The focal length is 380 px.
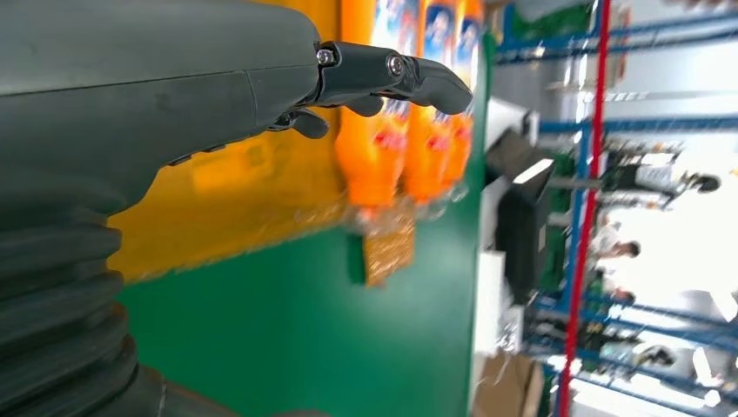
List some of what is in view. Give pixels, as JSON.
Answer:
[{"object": "bottles", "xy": [414, 132]}]

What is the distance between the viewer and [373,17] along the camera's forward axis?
36.8cm

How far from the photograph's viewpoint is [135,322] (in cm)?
26.2

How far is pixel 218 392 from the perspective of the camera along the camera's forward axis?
0.324 metres
